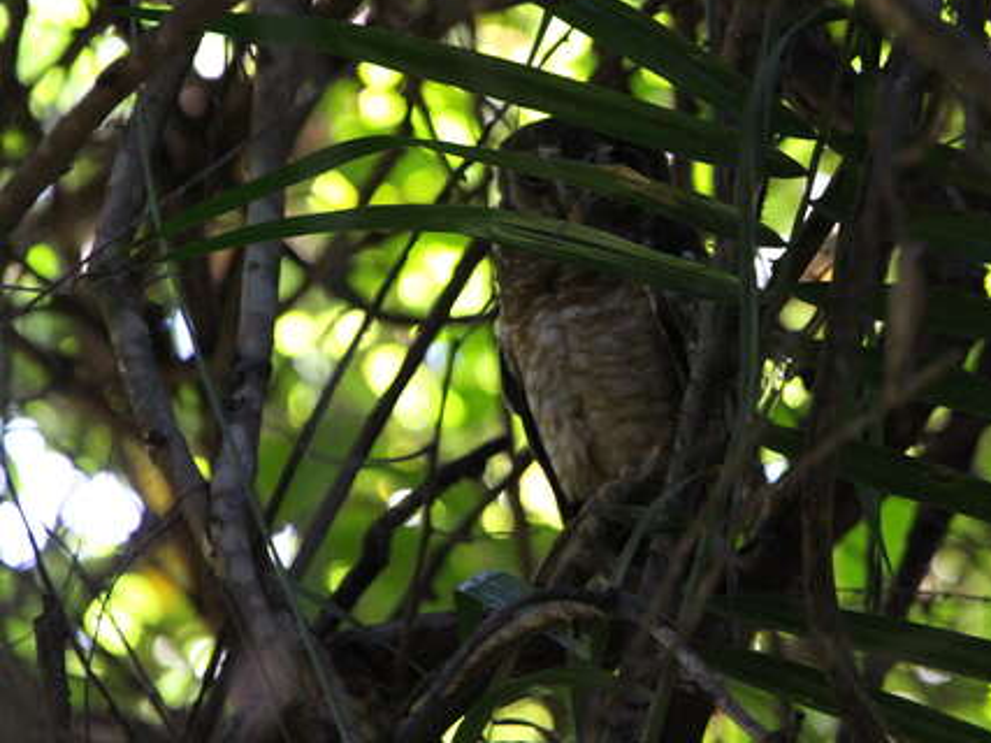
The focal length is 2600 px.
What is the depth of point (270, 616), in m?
1.620
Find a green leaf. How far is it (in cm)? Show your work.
Position in the image: (497, 84)
Opposite edges: (126, 10), (799, 168)
Size in pixels = √((799 - 126)² + (168 - 10)²) = 691 px
Actual size ≈ 40.0 cm
Depth = focal length × actual size / size in pixels = 2600 × 40.0 / 691 = 150.5 cm
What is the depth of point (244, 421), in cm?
176.7
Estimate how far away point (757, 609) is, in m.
1.552
